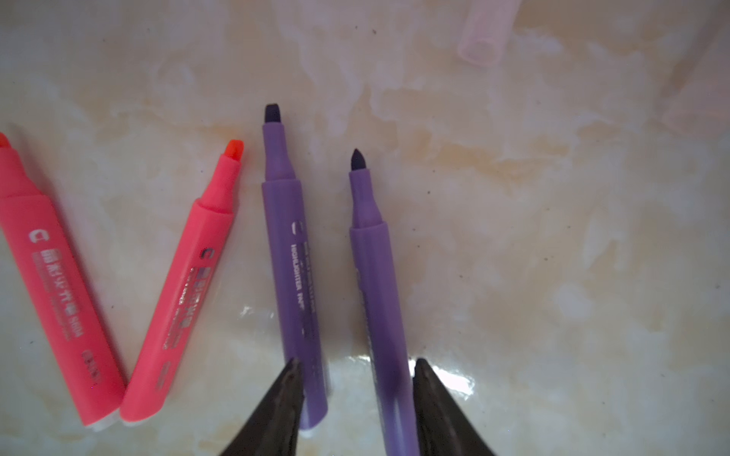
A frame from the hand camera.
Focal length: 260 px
[INFO] camera-to-purple pen at (287, 243) distance: 9.6 centimetres
[INFO] the orange plastic marker pen at (206, 230) maximum length: 12.0 centimetres
